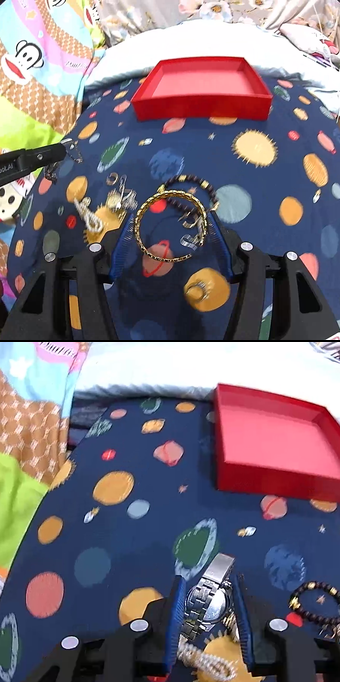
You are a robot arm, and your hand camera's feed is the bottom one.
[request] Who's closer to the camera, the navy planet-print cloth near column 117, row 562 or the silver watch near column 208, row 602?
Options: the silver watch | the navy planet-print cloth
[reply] the silver watch
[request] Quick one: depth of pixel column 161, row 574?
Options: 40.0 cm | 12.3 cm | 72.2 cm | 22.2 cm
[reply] 22.2 cm
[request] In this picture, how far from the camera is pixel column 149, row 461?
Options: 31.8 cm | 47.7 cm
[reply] 31.8 cm
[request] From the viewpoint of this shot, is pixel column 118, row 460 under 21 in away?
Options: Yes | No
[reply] Yes
